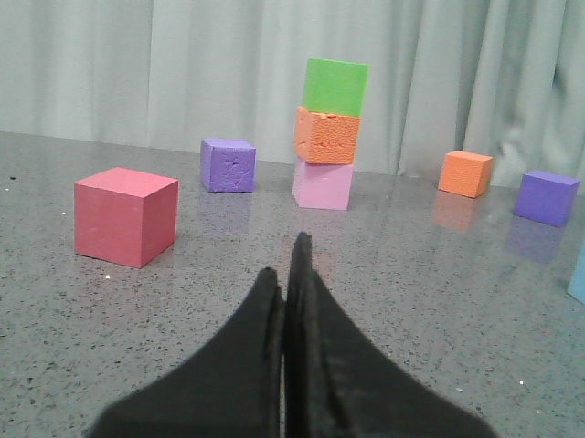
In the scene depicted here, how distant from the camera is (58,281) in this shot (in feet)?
1.075

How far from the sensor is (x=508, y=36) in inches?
29.84

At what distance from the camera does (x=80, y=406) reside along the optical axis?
0.726 ft

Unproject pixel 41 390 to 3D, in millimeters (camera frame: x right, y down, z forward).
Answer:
(-127, 97, 228)

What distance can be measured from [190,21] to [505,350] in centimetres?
64.8

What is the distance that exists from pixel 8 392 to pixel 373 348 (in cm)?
22.5

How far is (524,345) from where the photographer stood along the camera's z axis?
0.319 meters

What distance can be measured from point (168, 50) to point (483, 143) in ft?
1.826

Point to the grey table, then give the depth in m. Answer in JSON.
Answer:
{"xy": [439, 310], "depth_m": 0.352}

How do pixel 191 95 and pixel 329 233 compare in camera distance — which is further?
pixel 191 95

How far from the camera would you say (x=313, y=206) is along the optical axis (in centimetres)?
56.1

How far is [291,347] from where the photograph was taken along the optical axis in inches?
3.78

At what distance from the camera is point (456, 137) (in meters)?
0.792

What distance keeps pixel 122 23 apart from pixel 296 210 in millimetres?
441

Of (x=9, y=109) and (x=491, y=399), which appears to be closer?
(x=491, y=399)

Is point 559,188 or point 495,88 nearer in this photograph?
point 559,188

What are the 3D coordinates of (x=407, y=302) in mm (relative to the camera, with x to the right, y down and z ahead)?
(91, 83, 359)

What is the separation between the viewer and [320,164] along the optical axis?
0.544 m
